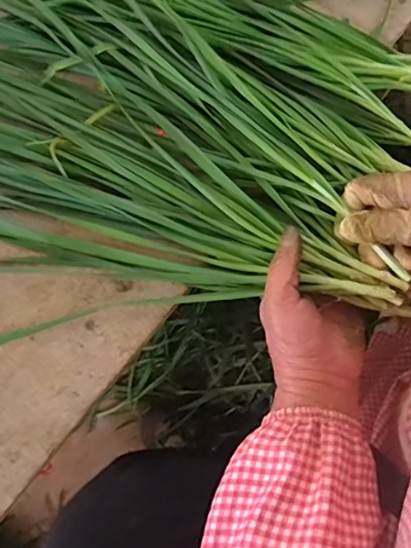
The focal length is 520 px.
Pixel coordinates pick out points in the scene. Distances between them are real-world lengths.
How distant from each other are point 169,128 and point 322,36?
153 millimetres

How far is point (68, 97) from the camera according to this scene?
0.432m

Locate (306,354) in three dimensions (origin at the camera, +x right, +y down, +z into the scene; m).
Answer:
(0.066, 0.051, 0.341)

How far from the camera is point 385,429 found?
15.88 inches

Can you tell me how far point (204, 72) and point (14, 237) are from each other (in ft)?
0.651

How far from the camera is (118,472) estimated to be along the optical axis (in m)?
0.369

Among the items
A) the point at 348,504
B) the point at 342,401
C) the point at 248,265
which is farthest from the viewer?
the point at 248,265

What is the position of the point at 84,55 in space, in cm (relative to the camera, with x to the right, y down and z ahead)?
(-10.1, -18.3, 42.1)

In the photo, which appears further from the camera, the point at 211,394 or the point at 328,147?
the point at 211,394

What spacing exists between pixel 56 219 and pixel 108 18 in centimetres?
17.5

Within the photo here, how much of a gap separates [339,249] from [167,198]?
0.449ft

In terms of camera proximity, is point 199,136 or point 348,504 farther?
point 199,136

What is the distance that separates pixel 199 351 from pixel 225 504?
406mm

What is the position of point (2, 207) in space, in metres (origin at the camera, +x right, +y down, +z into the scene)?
(-0.160, -0.054, 0.417)

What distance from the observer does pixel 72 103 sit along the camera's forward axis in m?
0.428

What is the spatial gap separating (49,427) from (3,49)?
31.6 centimetres

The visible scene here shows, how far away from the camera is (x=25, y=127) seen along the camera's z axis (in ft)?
1.378

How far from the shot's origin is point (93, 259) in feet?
1.336

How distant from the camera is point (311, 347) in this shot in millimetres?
342

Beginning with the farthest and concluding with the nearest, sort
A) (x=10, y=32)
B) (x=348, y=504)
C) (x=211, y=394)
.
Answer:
(x=211, y=394), (x=10, y=32), (x=348, y=504)

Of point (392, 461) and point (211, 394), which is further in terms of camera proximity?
point (211, 394)

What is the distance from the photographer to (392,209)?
0.349 meters

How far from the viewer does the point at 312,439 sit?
1.050 feet
